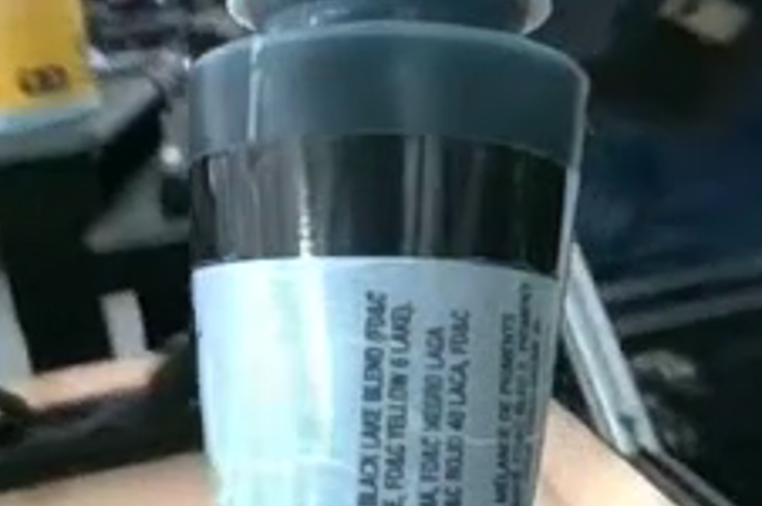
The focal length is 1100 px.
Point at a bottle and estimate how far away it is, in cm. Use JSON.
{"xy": [389, 113], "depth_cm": 7.7}
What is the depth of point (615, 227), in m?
1.292
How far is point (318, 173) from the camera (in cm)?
7.8
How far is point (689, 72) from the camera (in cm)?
27.6
